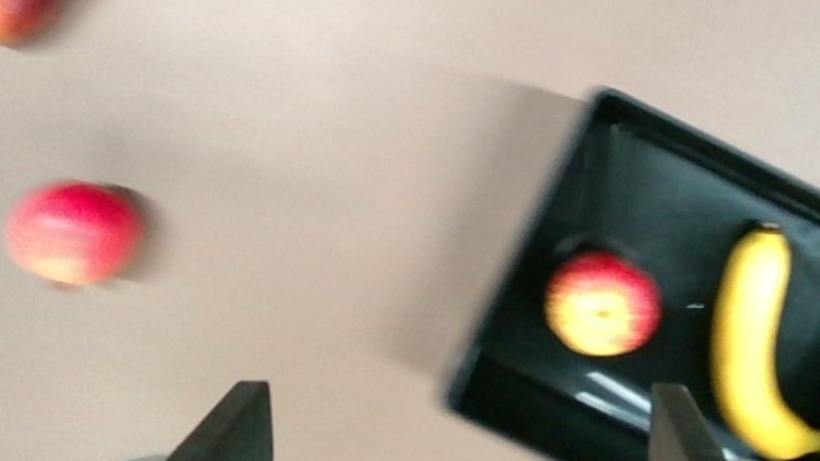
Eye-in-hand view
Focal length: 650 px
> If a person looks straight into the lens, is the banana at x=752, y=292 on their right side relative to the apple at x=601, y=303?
No.
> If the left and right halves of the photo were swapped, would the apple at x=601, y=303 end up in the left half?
Yes.
